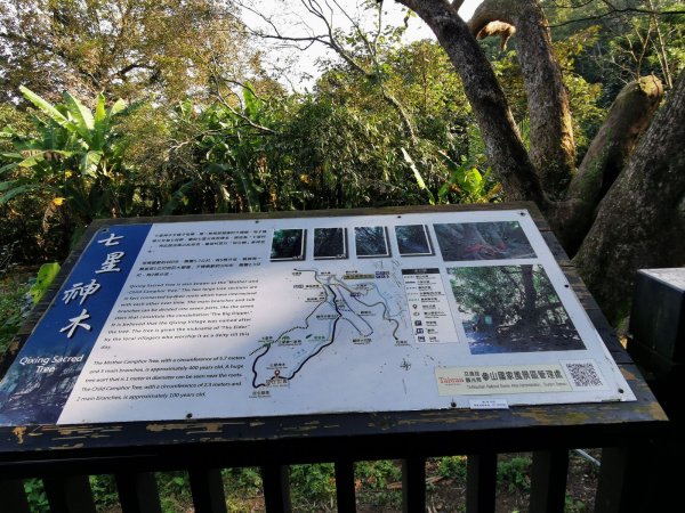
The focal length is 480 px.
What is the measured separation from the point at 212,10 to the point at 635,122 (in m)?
5.13

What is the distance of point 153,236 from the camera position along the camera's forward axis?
58.5 inches

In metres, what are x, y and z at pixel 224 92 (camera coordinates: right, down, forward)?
(-1.60, -2.22, 6.50)

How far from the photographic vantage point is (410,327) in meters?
1.16

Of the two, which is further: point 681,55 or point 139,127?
point 681,55

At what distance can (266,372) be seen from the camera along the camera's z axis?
109 centimetres

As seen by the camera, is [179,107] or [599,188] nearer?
[599,188]

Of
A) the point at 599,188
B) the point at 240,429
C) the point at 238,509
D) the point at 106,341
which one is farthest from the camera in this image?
the point at 599,188

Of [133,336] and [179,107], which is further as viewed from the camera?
[179,107]

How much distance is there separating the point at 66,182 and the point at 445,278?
5.47m

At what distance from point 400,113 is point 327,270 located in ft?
14.7

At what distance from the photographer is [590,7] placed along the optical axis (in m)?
15.3

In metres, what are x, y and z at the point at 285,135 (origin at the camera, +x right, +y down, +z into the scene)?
(-0.55, -1.19, 4.67)

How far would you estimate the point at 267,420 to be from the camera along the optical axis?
3.33 feet

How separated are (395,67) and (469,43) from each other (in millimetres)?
3264

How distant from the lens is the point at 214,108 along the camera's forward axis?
6.43m

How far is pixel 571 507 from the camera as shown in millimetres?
2053

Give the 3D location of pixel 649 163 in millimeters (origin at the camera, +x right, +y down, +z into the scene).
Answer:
(1543, -468, 2410)

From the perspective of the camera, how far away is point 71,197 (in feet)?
18.1

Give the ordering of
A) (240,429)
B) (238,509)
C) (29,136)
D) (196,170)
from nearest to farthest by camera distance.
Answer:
(240,429) < (238,509) < (196,170) < (29,136)

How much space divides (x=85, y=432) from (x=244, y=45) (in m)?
6.19

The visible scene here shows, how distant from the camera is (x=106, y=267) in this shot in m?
1.39

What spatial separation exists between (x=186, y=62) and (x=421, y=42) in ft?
10.3
